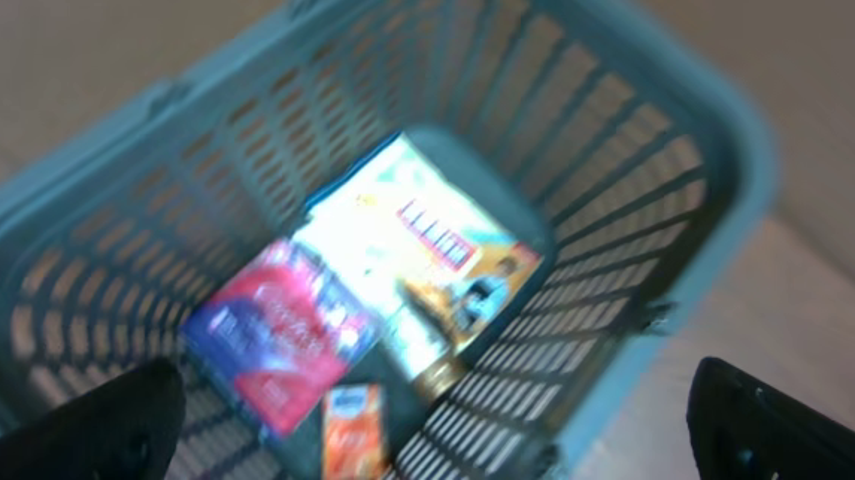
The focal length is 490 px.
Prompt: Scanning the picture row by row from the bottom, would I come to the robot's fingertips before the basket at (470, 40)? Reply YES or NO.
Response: YES.

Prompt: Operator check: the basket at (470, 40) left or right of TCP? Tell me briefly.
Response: Easy: right.

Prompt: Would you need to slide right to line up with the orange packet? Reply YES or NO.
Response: NO.

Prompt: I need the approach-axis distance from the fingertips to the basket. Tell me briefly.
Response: 14.7 in forward.

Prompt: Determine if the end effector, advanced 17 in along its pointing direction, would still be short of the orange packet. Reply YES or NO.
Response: NO.

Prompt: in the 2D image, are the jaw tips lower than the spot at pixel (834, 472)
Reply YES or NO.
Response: NO.

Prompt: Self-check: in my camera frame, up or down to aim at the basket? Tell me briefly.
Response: Looks like up.

